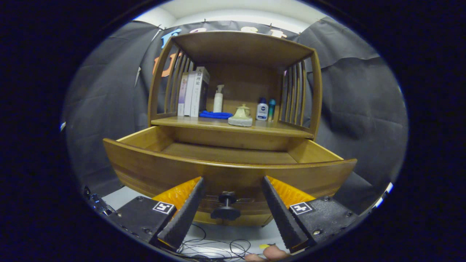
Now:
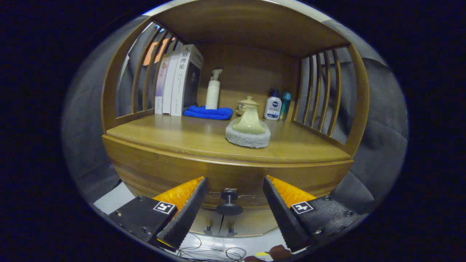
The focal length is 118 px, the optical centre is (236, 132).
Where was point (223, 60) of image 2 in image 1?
[224, 78]
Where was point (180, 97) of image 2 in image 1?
[197, 104]
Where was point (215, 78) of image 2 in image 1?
[219, 91]
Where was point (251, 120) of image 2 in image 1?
[241, 113]
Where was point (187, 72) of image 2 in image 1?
[201, 87]
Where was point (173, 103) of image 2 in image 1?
[192, 108]
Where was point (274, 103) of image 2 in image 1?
[262, 108]
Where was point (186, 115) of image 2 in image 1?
[201, 116]
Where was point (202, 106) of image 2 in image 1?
[210, 111]
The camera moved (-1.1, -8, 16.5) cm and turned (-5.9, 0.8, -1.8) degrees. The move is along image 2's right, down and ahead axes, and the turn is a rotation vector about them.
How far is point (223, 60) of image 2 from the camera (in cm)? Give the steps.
Same point in image 1: (224, 78)
Lens distortion: too large to triangulate
Depth by eye ≈ 39.6 cm
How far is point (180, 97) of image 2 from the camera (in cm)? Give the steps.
Same point in image 1: (197, 104)
Lens distortion: too large to triangulate
Depth by eye ≈ 29.5 cm
